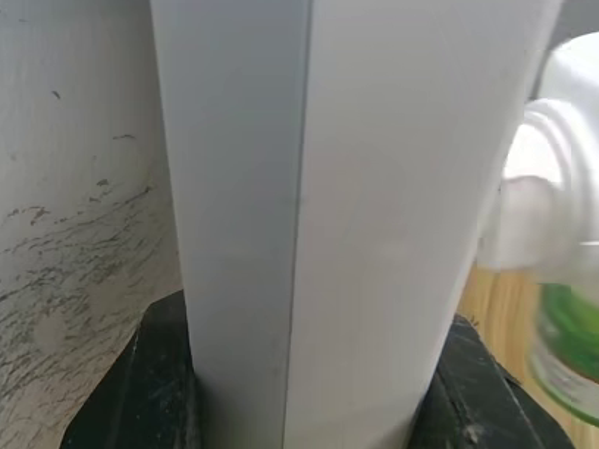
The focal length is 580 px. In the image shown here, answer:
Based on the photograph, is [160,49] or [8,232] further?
[8,232]

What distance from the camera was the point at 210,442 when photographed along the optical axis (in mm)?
72

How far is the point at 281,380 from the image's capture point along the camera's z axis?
0.062 meters

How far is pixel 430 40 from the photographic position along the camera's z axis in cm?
4.9

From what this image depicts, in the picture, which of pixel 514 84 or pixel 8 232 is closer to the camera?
pixel 514 84

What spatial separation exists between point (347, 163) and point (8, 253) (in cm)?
5.8

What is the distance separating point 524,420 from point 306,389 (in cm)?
2.4

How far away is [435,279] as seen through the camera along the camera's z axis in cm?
5.9

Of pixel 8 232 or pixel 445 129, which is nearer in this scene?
pixel 445 129

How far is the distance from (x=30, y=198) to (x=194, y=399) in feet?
0.133

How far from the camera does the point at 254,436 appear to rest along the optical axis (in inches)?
2.67

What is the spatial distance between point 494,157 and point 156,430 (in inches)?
1.68

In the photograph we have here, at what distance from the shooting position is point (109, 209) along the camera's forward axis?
0.328ft

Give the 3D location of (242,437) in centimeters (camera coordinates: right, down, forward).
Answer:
(-0.7, 2.6, 6.9)

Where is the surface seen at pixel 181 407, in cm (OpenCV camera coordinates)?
(-1.3, 2.0, 6.1)

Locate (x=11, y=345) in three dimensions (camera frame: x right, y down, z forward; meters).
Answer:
(-0.047, 0.020, 0.090)

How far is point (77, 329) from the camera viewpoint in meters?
0.104

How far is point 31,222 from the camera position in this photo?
0.279 feet

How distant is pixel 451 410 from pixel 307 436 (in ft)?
0.054

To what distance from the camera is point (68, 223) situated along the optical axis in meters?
0.092
